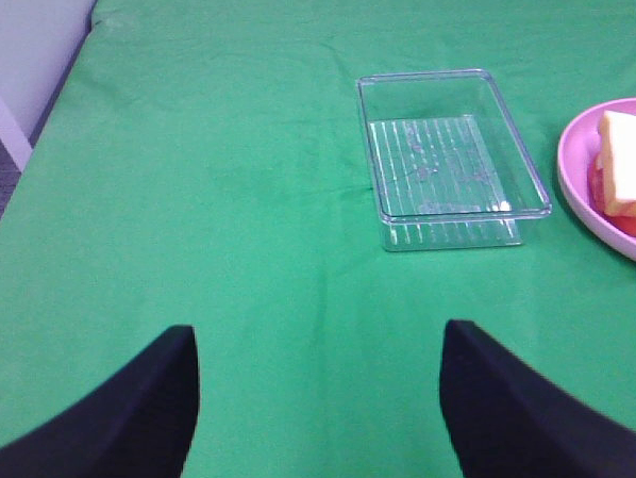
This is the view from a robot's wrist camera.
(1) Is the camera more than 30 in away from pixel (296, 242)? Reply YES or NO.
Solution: NO.
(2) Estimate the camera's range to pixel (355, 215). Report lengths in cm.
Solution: Close to 47.0 cm.
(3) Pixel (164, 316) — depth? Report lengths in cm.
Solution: It's about 40.8 cm away.
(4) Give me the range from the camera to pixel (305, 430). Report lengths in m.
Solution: I'd estimate 0.354 m.
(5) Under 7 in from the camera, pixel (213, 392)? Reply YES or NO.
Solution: NO.
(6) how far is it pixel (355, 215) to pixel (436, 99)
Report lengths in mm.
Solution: Roughly 166 mm in a straight line.
